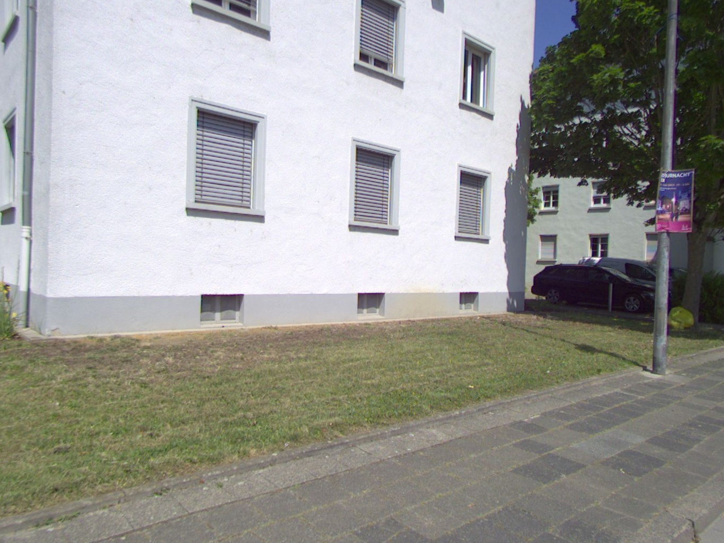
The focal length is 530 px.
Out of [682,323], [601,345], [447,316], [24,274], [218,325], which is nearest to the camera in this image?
[24,274]

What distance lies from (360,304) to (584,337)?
425cm

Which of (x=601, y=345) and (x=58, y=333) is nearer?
(x=58, y=333)

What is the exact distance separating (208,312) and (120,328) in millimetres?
1461

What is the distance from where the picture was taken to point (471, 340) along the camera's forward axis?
884cm

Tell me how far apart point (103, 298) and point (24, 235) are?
151cm

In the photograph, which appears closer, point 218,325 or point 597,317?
point 218,325

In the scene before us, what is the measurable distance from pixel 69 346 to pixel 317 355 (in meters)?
3.03

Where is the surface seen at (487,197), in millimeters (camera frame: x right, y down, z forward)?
(3098, -1775, 13477)

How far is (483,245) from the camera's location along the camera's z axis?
13.4 meters

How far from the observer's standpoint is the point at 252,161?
349 inches

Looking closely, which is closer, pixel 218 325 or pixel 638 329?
pixel 218 325

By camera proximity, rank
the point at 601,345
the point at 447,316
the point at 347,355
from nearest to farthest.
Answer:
1. the point at 347,355
2. the point at 601,345
3. the point at 447,316

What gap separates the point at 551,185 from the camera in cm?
3356

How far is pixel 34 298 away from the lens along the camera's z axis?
7.16 meters

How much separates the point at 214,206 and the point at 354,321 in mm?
3482

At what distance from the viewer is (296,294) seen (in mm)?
9426

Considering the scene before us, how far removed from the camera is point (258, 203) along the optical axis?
28.9 ft

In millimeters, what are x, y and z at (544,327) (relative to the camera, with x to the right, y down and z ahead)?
(3818, 1134, 11352)

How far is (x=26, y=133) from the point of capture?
23.7ft

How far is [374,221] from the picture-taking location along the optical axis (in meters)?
10.6

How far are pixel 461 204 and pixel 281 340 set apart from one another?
705cm

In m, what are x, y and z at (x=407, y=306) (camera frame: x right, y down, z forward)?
(0.97, 0.72, 11.48)
